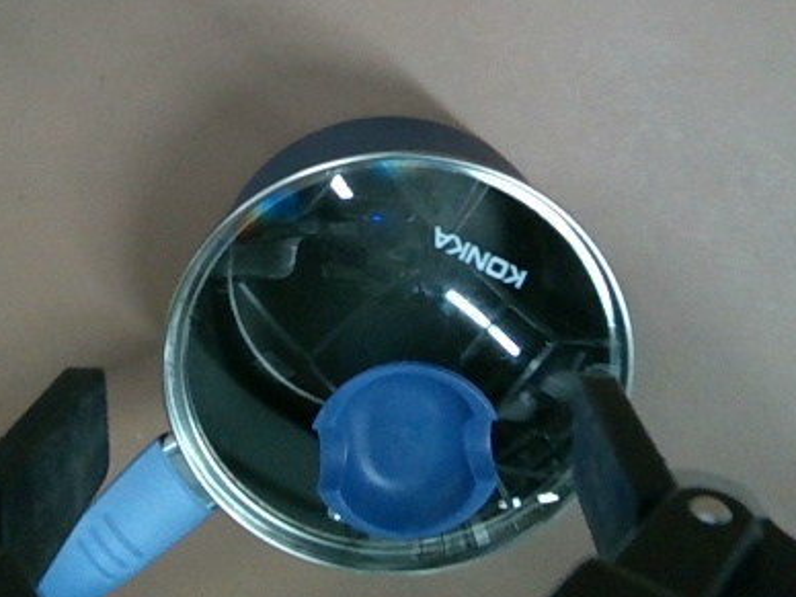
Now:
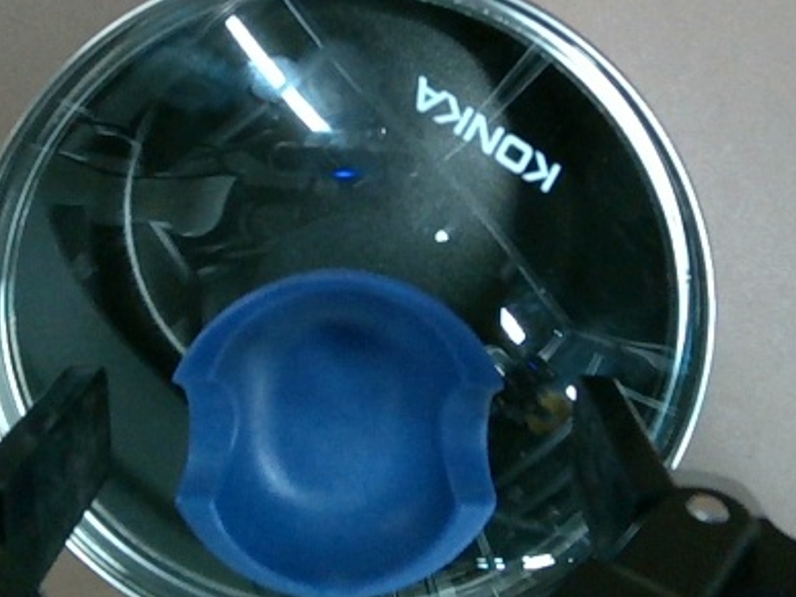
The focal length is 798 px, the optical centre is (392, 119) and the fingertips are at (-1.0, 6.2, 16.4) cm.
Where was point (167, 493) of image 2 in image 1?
[285, 480]
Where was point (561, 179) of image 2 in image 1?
[527, 279]
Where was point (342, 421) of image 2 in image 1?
[406, 440]
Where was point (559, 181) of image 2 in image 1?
[526, 280]
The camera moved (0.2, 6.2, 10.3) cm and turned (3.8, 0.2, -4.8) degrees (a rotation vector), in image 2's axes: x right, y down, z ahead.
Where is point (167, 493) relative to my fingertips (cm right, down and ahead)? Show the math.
In image 1: (285, 480)
Lens distortion: small
Without the rotation = (285, 480) rotated by (-3.8, -0.2, 4.8) degrees = (246, 535)
Parallax in x = 246 - 167 = 79 px
Pixels from centre = 246 - 392 = -146 px
Depth = (focal length * move right - pixels from centre * move ahead) / parallax = (798 * 0.2 - (-146) * 10.3) / 79 = (159.6 - (-1503.8)) / 79 = 1663.4 / 79 = 21.1 cm
Right of the camera = (x - centre x) * depth / focal length = (167 - 392) * 21.1 / 798 = -5.9 cm
Down from the camera = (y - centre y) * depth / focal length = (493 - 119) * 21.1 / 798 = 9.9 cm
Offset = (right, down, depth) - fingertips = (-5.9, 9.9, 21.1) - (-1.0, 6.2, 16.4) = (-4.9, 3.7, 4.7) cm
If I closed now, would that point be between the fingertips? no
